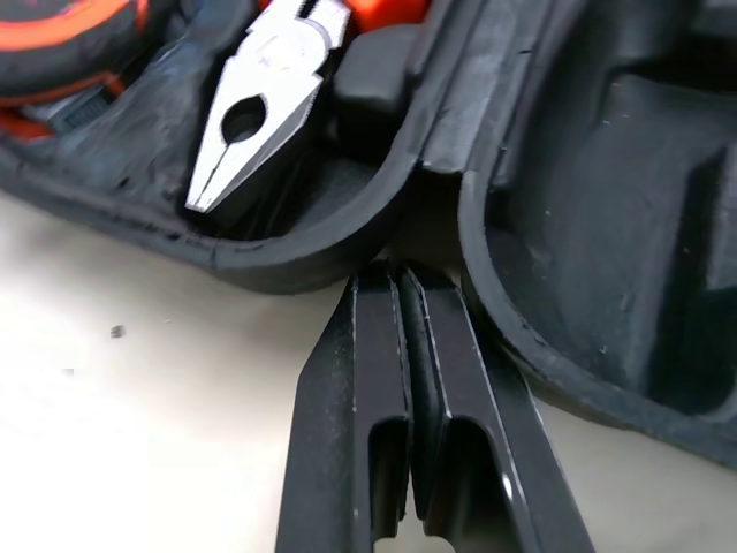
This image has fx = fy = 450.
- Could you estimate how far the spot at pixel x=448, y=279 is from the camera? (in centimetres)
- It's roughly 8.0 cm from the lens.
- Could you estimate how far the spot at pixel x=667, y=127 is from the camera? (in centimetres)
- It's roughly 10.0 cm from the lens.
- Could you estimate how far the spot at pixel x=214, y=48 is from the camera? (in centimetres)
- It's roughly 9.5 cm from the lens.
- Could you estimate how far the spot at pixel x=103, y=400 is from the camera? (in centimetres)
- It's roughly 9.9 cm from the lens.
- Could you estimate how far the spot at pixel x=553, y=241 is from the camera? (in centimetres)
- It's roughly 8.8 cm from the lens.
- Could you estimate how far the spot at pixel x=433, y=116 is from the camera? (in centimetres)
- It's roughly 7.5 cm from the lens.
